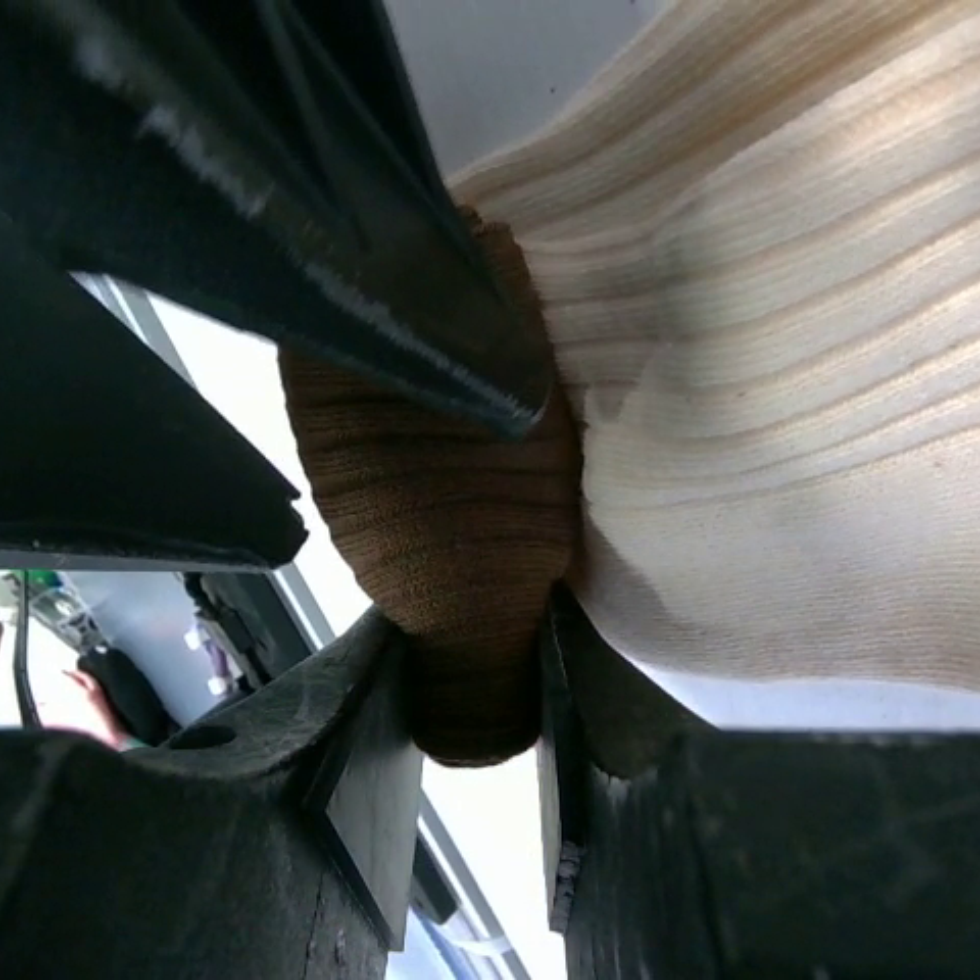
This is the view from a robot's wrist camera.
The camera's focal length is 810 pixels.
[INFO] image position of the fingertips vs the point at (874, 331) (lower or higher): lower
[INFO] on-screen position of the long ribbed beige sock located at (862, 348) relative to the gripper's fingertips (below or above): above
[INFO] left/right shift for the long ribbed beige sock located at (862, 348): 5 centimeters to the right
